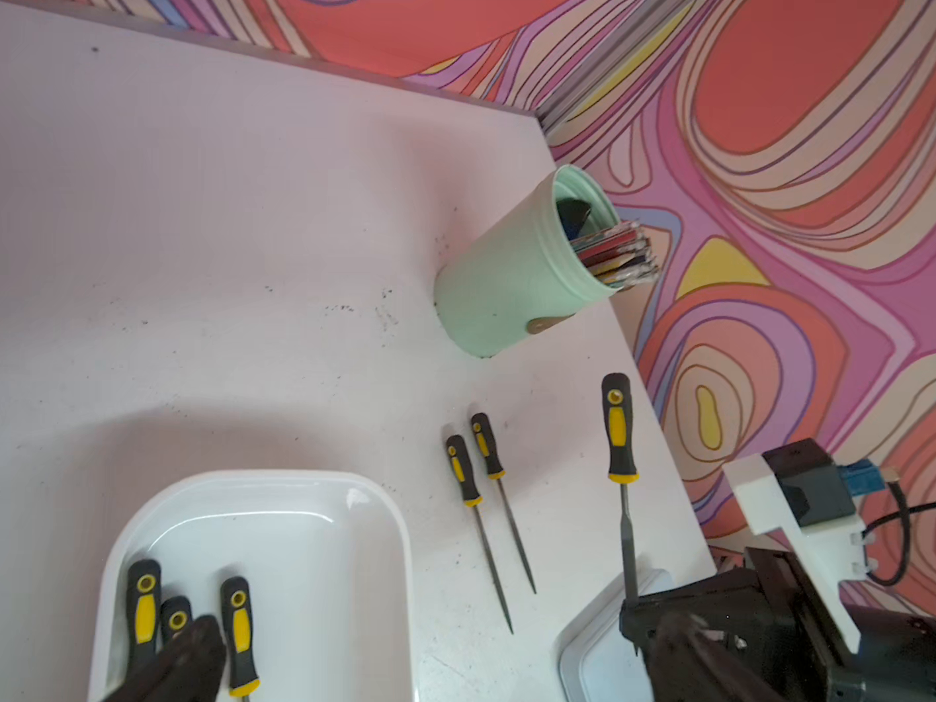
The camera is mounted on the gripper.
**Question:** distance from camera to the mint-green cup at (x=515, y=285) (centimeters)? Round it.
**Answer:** 38

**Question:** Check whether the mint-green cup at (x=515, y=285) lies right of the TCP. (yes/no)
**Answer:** yes

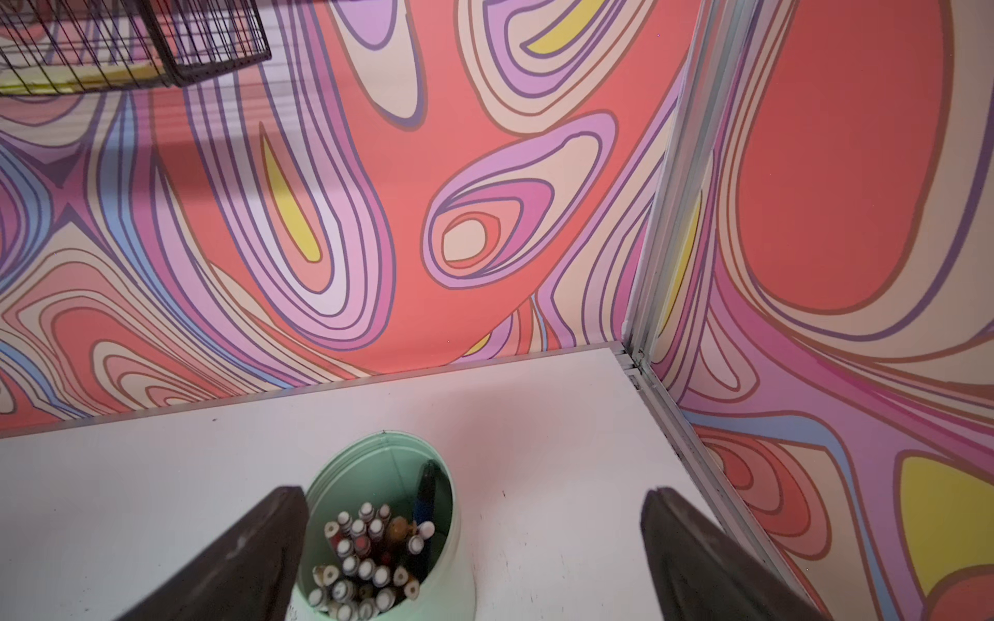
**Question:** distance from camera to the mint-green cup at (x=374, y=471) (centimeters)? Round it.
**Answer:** 27

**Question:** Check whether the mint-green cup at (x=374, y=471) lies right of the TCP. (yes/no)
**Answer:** no

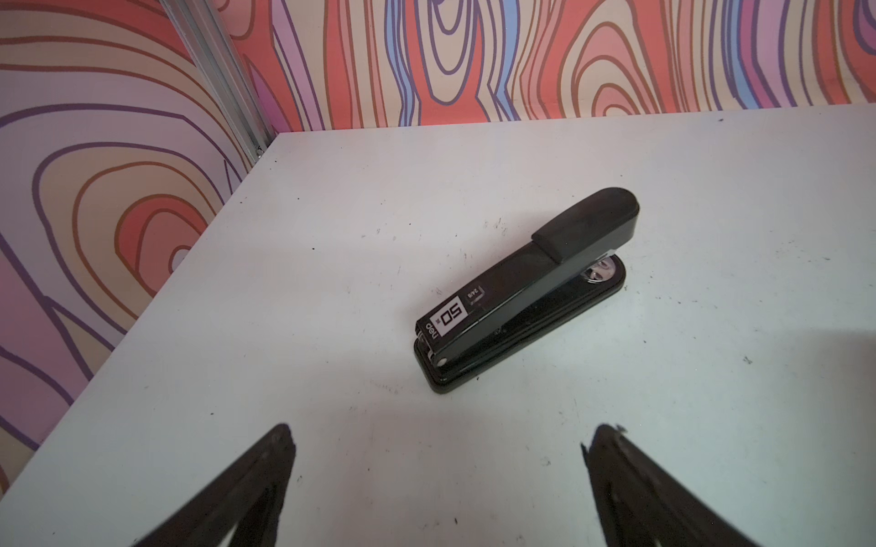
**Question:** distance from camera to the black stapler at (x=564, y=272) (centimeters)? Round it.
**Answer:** 17

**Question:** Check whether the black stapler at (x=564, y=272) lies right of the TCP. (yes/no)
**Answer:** yes

